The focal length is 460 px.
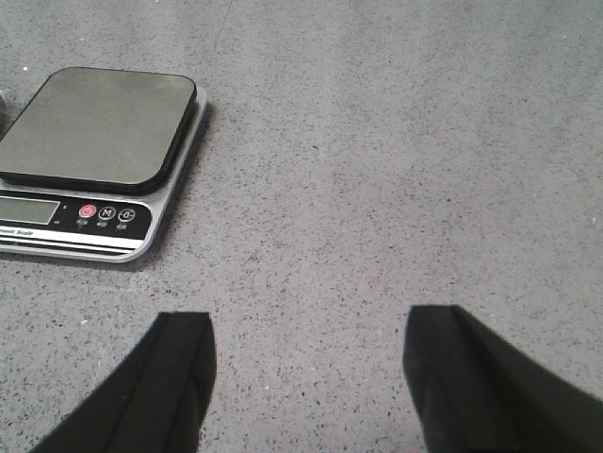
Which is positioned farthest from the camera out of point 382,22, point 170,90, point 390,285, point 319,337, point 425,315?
point 382,22

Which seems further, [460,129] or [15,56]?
[15,56]

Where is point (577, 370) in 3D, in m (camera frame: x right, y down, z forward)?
(0.175, 0.097, 0.294)

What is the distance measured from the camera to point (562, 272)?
1.120 feet

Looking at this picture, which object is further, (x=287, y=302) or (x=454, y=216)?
(x=454, y=216)

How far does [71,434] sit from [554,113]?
0.506 m

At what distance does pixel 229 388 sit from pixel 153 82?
0.279 metres

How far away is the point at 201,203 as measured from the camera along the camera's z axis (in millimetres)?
378

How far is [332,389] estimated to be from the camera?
0.928ft

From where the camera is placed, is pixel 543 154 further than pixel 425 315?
Yes

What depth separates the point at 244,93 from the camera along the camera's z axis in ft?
1.566

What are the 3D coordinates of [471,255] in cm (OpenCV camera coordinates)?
(13.0, 3.0, 35.0)

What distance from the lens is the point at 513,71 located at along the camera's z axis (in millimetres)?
513

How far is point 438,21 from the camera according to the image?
1.915 feet

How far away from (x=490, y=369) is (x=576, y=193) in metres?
0.370

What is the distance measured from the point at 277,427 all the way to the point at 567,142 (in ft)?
1.200

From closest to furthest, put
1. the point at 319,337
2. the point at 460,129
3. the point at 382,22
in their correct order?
the point at 319,337 → the point at 460,129 → the point at 382,22

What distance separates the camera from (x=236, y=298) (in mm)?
322

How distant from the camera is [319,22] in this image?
0.578 metres

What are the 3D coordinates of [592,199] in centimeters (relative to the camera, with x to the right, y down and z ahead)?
(24.4, -1.3, 38.9)

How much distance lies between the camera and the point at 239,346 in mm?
299

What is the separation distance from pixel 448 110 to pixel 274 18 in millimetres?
256

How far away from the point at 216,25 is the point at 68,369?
429 mm
